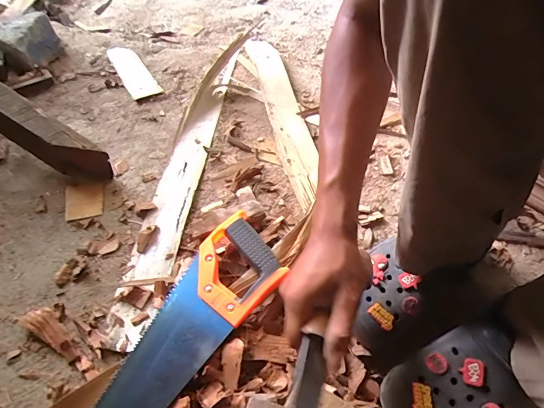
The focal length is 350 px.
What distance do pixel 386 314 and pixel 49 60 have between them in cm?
81.5

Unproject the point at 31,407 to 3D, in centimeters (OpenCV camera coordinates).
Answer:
(-26.6, 22.5, 38.7)

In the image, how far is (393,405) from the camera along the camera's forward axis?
1.190 feet

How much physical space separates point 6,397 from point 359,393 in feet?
1.296

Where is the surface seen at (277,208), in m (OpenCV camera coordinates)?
(0.009, 0.008, 0.563)

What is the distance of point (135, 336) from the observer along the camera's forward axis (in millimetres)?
429

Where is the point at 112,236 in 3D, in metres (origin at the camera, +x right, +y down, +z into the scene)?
(-0.236, 0.049, 0.520)

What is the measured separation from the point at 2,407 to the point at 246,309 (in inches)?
11.20

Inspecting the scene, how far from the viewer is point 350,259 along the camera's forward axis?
333 millimetres

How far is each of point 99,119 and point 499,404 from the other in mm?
753

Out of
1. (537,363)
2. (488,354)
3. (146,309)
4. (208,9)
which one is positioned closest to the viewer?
(537,363)

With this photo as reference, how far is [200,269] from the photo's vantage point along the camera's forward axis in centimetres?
45.4

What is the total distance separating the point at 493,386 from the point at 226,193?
43.0cm

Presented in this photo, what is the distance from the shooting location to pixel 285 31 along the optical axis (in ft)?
3.282

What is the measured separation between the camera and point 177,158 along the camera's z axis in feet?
2.016

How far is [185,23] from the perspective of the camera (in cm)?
98.7

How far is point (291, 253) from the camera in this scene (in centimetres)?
49.0

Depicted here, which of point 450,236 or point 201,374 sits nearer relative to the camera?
point 450,236

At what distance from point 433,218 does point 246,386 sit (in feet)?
0.879

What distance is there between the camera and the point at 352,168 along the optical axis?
1.198 feet

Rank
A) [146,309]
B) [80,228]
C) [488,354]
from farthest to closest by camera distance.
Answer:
[80,228] > [146,309] > [488,354]

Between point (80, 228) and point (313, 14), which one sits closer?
point (80, 228)

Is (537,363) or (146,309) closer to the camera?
(537,363)
